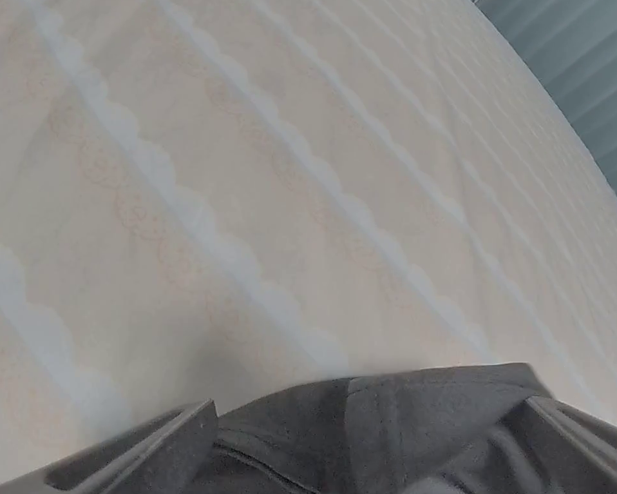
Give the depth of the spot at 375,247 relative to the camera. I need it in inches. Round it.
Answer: roughly 7 inches
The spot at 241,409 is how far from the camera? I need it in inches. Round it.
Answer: roughly 5 inches
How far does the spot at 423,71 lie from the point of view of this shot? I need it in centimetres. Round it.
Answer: roughly 32 centimetres
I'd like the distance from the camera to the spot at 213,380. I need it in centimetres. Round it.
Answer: roughly 12 centimetres
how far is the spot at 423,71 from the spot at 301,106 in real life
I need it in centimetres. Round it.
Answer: roughly 20 centimetres
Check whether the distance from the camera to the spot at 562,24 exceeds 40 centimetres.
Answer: yes
